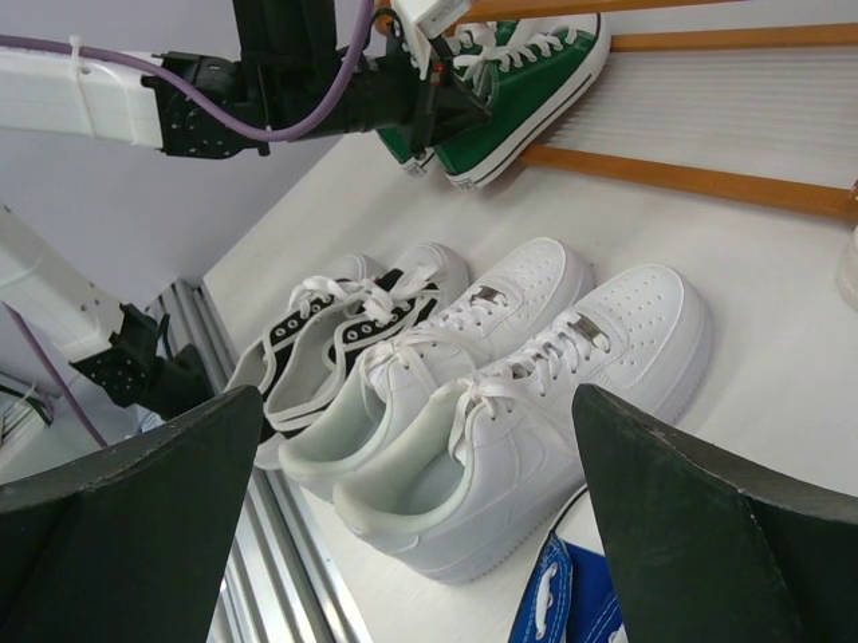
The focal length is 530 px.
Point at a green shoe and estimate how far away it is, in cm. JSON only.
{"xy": [528, 81], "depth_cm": 52.8}
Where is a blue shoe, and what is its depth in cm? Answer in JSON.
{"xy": [567, 606], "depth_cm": 28.3}
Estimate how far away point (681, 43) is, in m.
0.536
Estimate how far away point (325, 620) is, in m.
0.408
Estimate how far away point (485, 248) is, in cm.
53.7
